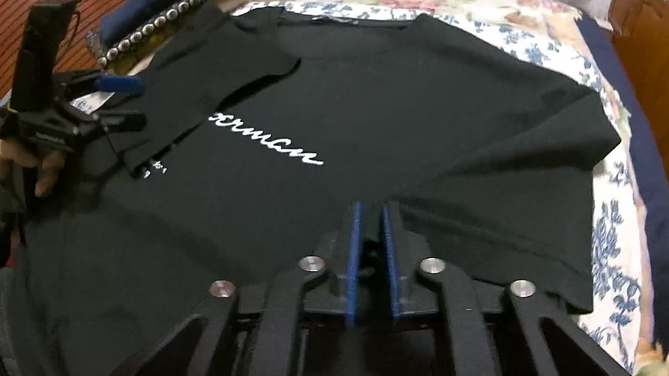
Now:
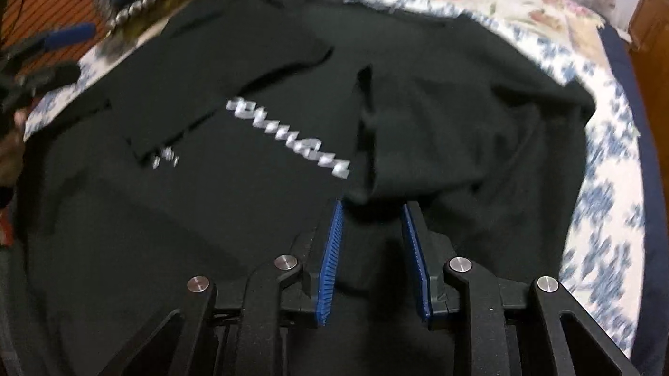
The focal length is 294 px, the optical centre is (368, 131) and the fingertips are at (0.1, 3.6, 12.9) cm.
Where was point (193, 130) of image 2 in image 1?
[178, 144]
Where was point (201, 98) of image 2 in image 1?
[184, 115]
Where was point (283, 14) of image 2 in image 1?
[256, 36]
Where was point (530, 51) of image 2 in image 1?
[505, 45]
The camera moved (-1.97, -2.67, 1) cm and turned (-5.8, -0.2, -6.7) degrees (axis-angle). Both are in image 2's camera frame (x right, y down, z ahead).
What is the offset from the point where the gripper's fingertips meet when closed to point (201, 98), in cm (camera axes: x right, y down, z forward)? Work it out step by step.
In image 1: (184, 115)
Lens distortion: significant, but it mostly cancels in the depth
Without the rotation = (184, 115) rotated by (5.8, 0.2, 6.7) degrees = (188, 63)
Parallax in y = 63 − 98 = -35 px
Pixels from centre = 63 − 131 = -68 px
Depth = (focal length × move down − pixels from centre × move ahead) ÷ parallax = (294 × (-2.67) − (-68) × 1) ÷ (-35) = (-784.98 − (-68)) ÷ (-35) = -716.98 ÷ (-35) = 20.5 cm
Right of the camera ≈ -13.3 cm
Down from the camera ≈ -2.7 cm
From the fingertips = (right, down, depth) − fingertips = (-13.3, -2.7, 20.5) − (0.1, 3.6, 12.9) = (-13.4, -6.3, 7.6) cm
If I closed now, would that point be between the fingertips? no
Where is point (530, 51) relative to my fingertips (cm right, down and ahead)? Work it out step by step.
In image 1: (505, 45)
Lens distortion: too large to triangulate
Estimated depth ≈ 25.7 cm
Right of the camera ≈ 16.3 cm
Down from the camera ≈ -8.1 cm
From the fingertips = (right, down, depth) − fingertips = (16.3, -8.1, 25.7) − (0.1, 3.6, 12.9) = (16.2, -11.7, 12.8) cm
If I closed now, would that point be between the fingertips? no
